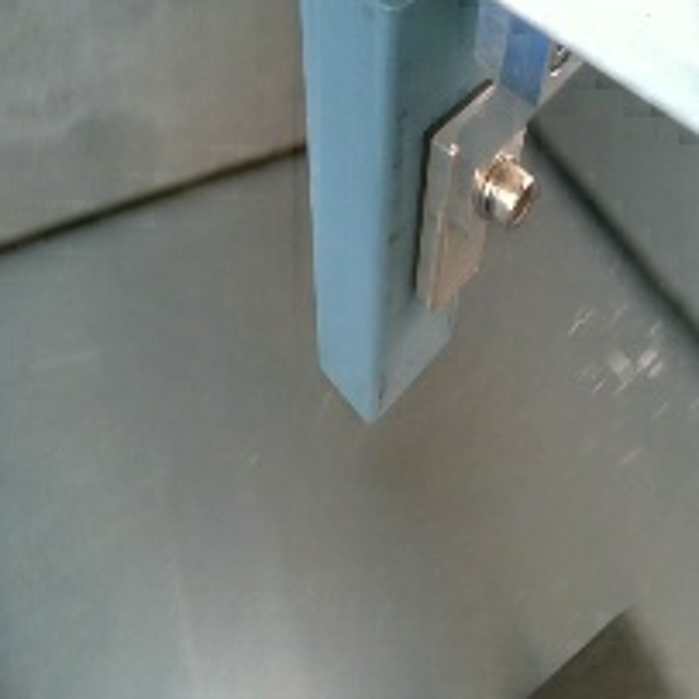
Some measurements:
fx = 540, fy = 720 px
**Is the camera closer to pixel x=80, y=342 than to pixel x=242, y=53? (yes/no)**
Yes

**Is the camera closer to pixel x=642, y=411 than to pixel x=631, y=277? (yes/no)**
Yes

**Is the camera closer to pixel x=222, y=483 than to pixel x=170, y=290? (yes/no)**
Yes

**Quick one: depth of pixel x=652, y=470? Give it in inches.**
Roughly 8.8 inches

**If you measured straight from pixel x=631, y=277 to pixel x=170, y=290 with a ruler, what would you get? Give it in inches.**
Roughly 9.4 inches

**From pixel x=652, y=470, how far is pixel x=222, y=483? Give it in inches.**
Roughly 7.1 inches

